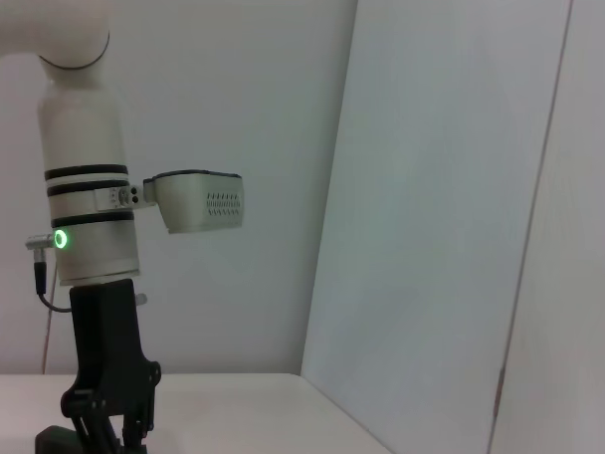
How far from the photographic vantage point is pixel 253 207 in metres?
0.870

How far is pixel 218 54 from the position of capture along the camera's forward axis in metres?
0.807

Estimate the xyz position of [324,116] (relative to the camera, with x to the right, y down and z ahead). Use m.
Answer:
(0.033, -0.162, 0.886)

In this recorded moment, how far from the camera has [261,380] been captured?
87.2 centimetres

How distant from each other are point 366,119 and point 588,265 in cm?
40.4

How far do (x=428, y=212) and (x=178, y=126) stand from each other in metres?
0.353

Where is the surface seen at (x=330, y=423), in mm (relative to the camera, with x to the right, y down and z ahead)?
(36, 246, 758)

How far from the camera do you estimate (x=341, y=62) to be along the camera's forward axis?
880 mm

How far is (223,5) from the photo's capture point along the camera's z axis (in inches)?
31.46

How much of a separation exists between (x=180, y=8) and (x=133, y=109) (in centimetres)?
14.2

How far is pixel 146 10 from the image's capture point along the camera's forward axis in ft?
2.503

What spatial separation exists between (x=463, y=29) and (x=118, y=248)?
0.432 m

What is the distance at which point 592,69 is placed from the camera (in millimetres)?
490

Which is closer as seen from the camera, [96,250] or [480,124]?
[96,250]

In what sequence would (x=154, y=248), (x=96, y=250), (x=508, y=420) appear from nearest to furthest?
(x=96, y=250) → (x=508, y=420) → (x=154, y=248)

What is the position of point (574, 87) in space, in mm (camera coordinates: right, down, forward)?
(227, -117, 504)

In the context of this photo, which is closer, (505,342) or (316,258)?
(505,342)

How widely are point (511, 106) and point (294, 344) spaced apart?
1.707 feet

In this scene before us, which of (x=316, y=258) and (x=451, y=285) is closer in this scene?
(x=451, y=285)

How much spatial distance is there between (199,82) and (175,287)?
282 millimetres

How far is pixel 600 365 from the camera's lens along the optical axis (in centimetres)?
45.9

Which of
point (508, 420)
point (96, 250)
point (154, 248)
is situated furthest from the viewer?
point (154, 248)

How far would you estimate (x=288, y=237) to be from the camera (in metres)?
0.900
